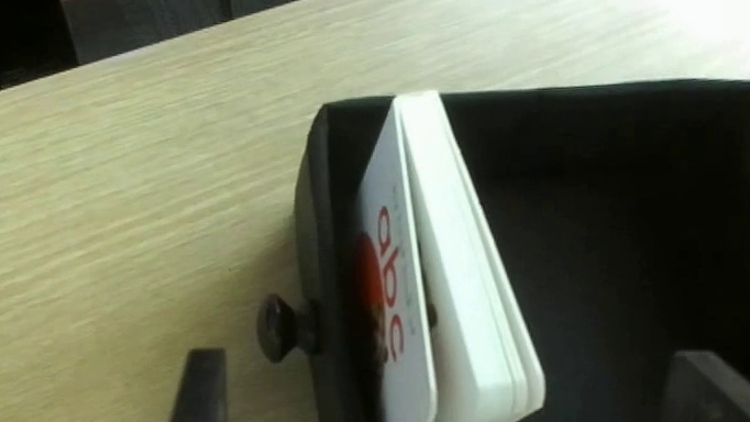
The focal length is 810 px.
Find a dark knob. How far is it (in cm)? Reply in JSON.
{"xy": [283, 322], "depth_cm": 26.1}
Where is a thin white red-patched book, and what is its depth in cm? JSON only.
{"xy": [459, 374], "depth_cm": 21.0}
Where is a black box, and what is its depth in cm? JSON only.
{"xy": [649, 201], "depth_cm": 32.7}
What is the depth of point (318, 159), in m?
0.264
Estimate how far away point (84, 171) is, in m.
0.321
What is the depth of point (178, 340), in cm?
29.8
